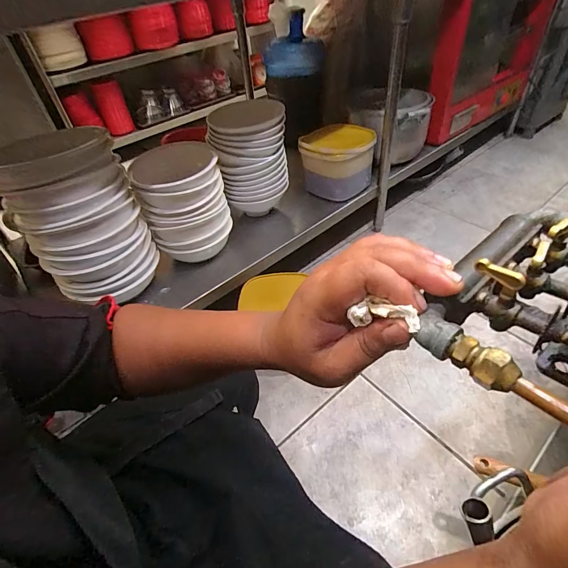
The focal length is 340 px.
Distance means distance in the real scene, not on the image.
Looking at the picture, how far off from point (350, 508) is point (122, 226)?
0.784 meters

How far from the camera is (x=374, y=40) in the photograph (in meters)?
1.472

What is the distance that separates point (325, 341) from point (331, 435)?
684 mm

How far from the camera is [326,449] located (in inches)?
31.49

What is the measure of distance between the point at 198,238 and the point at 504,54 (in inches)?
61.94

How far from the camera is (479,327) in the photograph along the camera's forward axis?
101.0 cm

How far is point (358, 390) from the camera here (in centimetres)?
89.5

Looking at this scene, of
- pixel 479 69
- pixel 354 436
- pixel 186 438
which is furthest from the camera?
pixel 479 69

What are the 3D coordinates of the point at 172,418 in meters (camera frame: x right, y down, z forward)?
(-0.172, 0.206, 0.529)

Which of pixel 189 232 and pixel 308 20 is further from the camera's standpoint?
pixel 308 20

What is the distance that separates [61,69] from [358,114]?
146.8cm

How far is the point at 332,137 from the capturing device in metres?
1.165

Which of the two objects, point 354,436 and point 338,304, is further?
point 354,436

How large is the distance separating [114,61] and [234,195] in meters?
1.270

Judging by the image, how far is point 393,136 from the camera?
1209 millimetres

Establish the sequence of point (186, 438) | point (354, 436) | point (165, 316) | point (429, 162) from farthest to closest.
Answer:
point (429, 162) > point (354, 436) > point (186, 438) > point (165, 316)

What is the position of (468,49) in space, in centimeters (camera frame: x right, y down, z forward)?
(82.9, -105.1, 153.9)

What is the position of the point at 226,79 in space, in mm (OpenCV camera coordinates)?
(-358, -1284, 2155)

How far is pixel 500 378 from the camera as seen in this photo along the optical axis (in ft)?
0.546

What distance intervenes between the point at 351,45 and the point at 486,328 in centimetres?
130.7

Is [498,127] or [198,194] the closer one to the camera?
[198,194]

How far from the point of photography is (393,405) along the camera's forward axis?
86.2 cm

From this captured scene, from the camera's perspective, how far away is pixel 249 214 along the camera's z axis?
1165 millimetres
